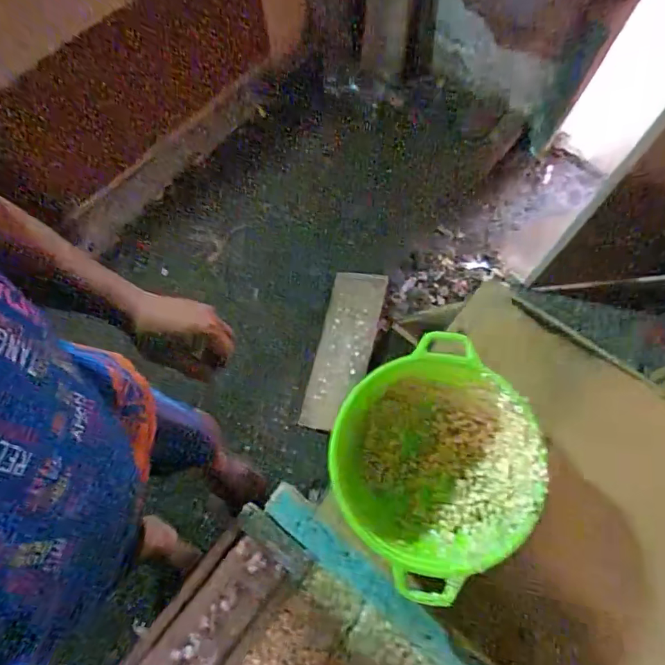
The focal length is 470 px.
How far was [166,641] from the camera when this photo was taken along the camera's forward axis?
47.0 centimetres

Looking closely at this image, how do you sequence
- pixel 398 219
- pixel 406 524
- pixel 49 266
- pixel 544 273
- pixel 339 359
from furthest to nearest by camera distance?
1. pixel 398 219
2. pixel 544 273
3. pixel 339 359
4. pixel 406 524
5. pixel 49 266

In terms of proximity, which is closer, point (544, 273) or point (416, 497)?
point (416, 497)

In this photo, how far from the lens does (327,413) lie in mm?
1382

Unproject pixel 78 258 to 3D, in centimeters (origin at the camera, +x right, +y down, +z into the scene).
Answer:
(-25.6, -7.5, 47.5)

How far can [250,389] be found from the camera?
21.82 inches

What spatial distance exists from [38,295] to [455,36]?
1.579 m

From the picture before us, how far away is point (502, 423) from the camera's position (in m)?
0.533

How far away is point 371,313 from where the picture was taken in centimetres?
143.0

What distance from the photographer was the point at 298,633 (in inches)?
17.70

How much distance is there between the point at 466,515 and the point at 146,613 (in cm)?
34.9

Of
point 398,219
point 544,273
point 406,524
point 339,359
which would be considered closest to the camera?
point 406,524

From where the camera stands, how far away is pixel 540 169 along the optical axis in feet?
6.104

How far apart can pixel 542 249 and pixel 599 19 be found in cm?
73.2

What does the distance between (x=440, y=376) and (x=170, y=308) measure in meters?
0.304

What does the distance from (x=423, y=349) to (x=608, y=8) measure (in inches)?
48.24

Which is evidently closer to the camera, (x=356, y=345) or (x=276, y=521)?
(x=276, y=521)

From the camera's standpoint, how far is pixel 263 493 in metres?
0.512

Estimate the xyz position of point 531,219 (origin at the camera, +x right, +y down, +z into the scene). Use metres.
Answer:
(0.738, -0.421, 1.752)

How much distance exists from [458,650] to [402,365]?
283 millimetres

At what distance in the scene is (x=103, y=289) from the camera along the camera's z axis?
48.7 centimetres

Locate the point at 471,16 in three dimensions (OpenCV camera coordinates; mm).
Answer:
(413, -939, 1400)

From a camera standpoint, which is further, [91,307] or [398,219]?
[398,219]
